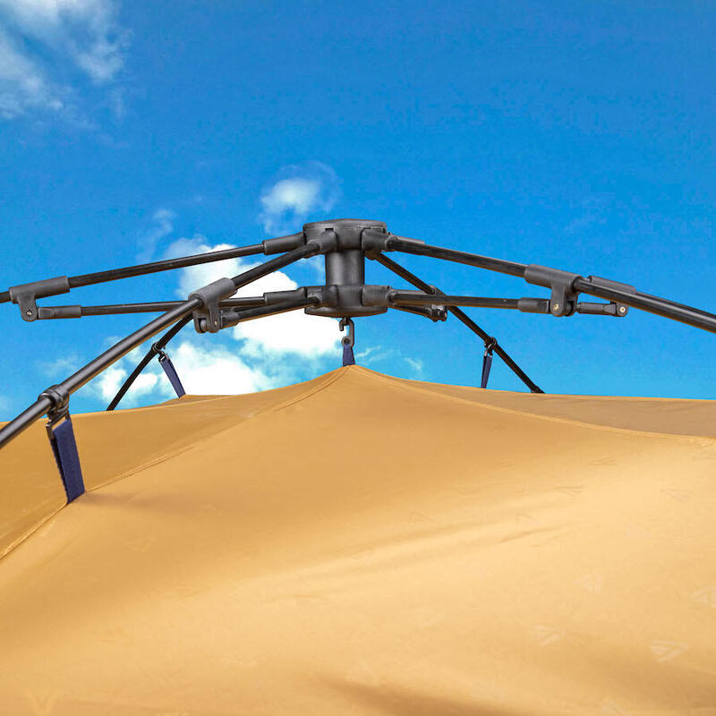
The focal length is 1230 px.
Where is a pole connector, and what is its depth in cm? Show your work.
Pixel: (36, 293)
Endpoints: (13, 302), (69, 279)
Size in pixels = sqrt((69 - 13)**2 + (302 - 279)**2) = 61 px
True size ~ 6.4 cm
Depth = focal length * true size / size in pixels = 1230 * 6.4 / 61 = 129.0 cm
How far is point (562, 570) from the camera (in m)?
0.922
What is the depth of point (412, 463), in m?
1.112
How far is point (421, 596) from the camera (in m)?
0.913
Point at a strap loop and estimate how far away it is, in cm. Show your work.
Pixel: (65, 453)
Endpoints: (57, 413), (75, 498)
Size in pixels = sqrt((75 - 57)**2 + (498 - 413)**2) = 87 px
True size ~ 7.5 cm
Depth = focal length * true size / size in pixels = 1230 * 7.5 / 87 = 106.0 cm
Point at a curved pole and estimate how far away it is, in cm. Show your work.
Pixel: (459, 318)
Endpoints: (371, 251), (543, 391)
Size in pixels = sqrt((543 - 371)**2 + (391 - 251)**2) = 222 px
True size ~ 28.4 cm
Depth = focal length * true size / size in pixels = 1230 * 28.4 / 222 = 157.4 cm
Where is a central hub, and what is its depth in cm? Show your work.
Pixel: (345, 266)
Endpoints: (344, 218), (347, 317)
Size in pixels = sqrt((347 - 344)**2 + (317 - 218)**2) = 99 px
True size ~ 10.4 cm
Depth = focal length * true size / size in pixels = 1230 * 10.4 / 99 = 129.2 cm
